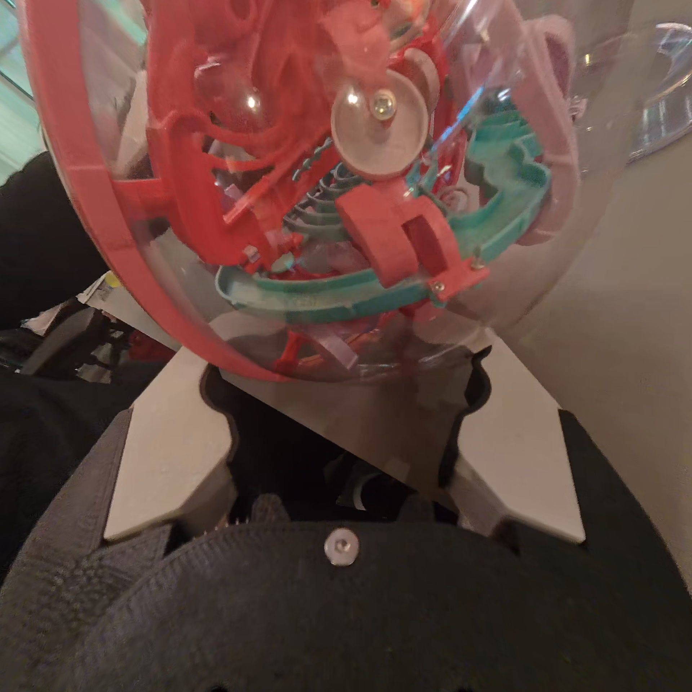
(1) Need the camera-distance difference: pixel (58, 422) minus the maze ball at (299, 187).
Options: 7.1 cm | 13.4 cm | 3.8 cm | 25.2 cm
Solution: 13.4 cm
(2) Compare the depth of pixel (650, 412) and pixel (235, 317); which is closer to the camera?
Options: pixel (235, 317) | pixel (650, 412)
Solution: pixel (235, 317)
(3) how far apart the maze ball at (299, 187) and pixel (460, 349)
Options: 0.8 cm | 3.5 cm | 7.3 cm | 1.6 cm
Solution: 7.3 cm
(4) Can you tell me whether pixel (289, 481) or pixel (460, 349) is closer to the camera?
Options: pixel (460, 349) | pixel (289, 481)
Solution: pixel (460, 349)
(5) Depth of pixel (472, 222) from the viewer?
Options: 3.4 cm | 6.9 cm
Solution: 6.9 cm
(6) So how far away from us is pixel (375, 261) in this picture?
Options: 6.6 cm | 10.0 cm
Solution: 6.6 cm
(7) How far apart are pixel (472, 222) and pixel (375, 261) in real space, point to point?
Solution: 2.6 cm
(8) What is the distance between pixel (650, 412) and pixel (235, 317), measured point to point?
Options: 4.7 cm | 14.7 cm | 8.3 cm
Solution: 14.7 cm
